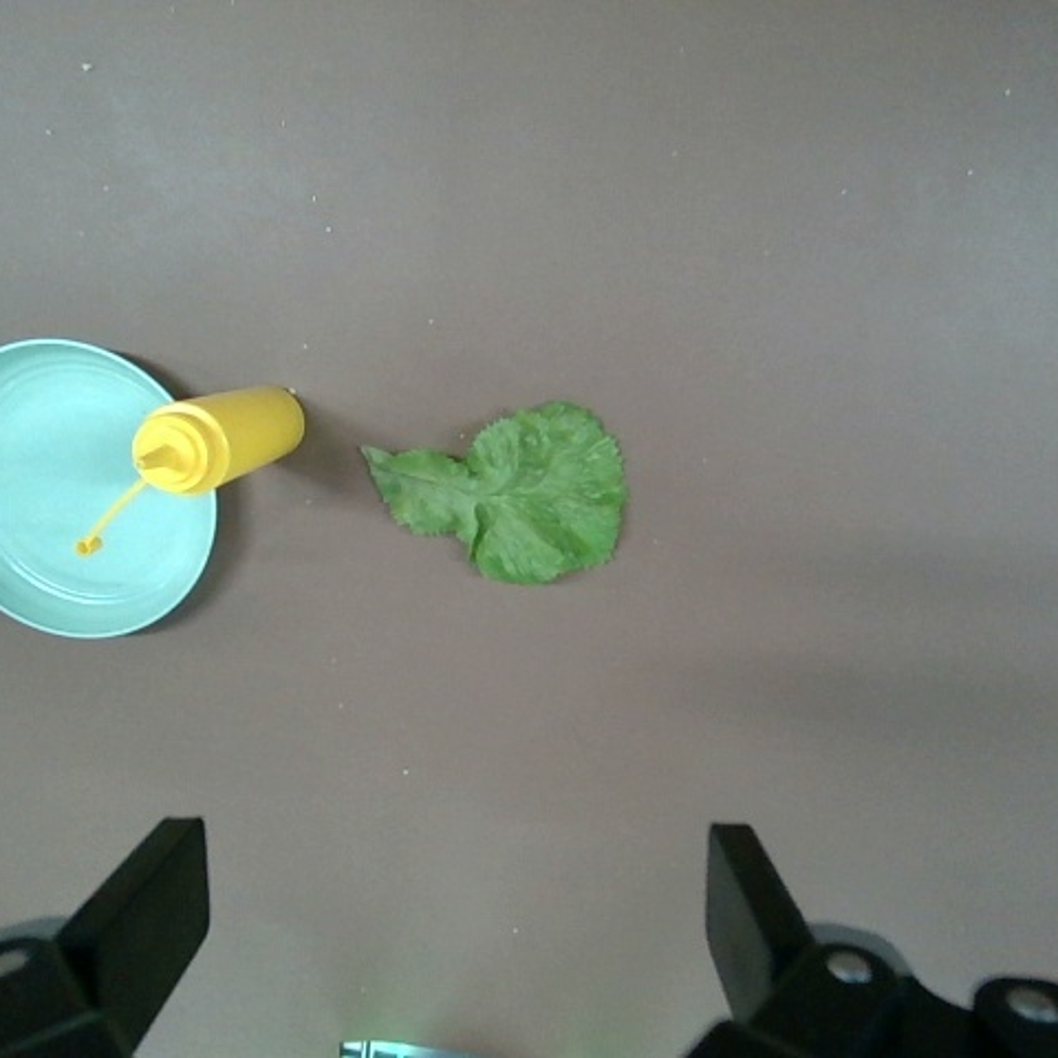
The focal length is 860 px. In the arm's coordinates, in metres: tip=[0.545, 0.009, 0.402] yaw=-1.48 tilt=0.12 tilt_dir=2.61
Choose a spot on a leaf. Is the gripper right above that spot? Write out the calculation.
Leaf: at (532, 501)
Going straight down, the gripper lands at: (540, 496)
Error right in the picture ≈ -0.005 m
Error up in the picture ≈ -0.003 m
Picture right, in the arm's axes = (cos(yaw), sin(yaw)) = (cos(-1.48), sin(-1.48)) = (0.091, -0.996)
Picture up, in the arm's axes = (-sin(yaw), cos(yaw)) = (0.996, 0.091)
Move = error right × picture right + error up × picture up = -0.005 × (0.091, -0.996) + (-0.003) × (0.996, 0.091) = (-0.003, 0.005) m
Target = tip + move = (0.545, 0.009) + (-0.003, 0.005) = (0.542, 0.014) m
Length of the move = √((-0.003)² + 0.005²) = 0.006 m
Lined up (within 0.02 m)? 0.006 < 0.02, so yes
